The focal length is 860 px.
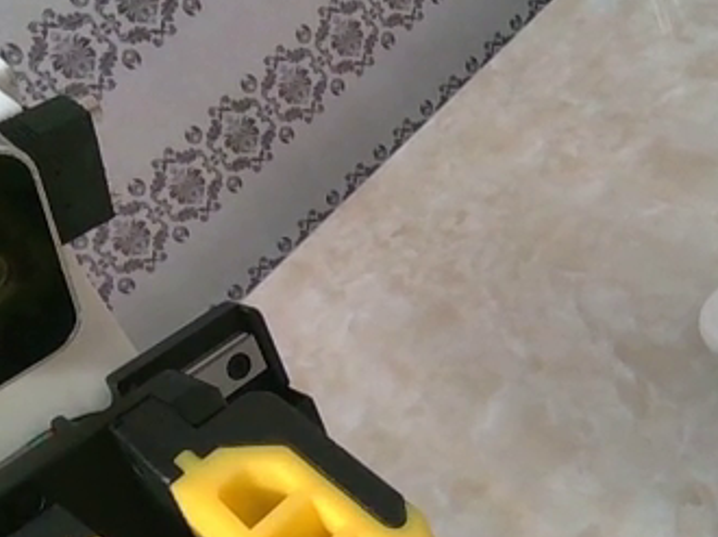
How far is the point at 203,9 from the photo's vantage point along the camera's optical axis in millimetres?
637

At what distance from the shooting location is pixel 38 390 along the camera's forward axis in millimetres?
158

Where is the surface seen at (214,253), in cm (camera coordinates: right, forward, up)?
(-12.1, 72.1, 1.2)

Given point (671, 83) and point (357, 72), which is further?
point (357, 72)

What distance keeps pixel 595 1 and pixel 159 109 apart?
357 millimetres

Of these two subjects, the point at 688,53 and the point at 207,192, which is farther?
the point at 207,192

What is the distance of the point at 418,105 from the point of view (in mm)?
780

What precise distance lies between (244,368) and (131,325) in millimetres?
543

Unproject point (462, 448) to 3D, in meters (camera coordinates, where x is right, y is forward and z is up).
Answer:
(0.059, 0.488, -0.104)

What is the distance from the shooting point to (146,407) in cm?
15.4

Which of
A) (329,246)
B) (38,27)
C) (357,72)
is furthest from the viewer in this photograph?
(357,72)

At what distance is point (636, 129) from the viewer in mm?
583

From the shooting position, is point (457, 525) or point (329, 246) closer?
point (457, 525)

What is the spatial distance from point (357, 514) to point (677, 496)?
1.069 feet

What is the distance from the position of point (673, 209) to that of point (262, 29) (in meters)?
0.339

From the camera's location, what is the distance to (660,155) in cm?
55.6

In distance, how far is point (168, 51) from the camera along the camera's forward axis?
63.5 centimetres

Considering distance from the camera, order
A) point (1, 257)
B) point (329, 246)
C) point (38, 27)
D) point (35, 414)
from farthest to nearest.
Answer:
point (329, 246) → point (38, 27) → point (35, 414) → point (1, 257)

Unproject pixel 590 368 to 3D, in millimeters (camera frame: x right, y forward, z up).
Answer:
(130, 479, -56)

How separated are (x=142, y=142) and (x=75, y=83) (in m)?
0.066

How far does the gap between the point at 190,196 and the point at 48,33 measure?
0.164 m

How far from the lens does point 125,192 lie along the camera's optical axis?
654 mm

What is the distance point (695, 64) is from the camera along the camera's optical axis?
0.595 m
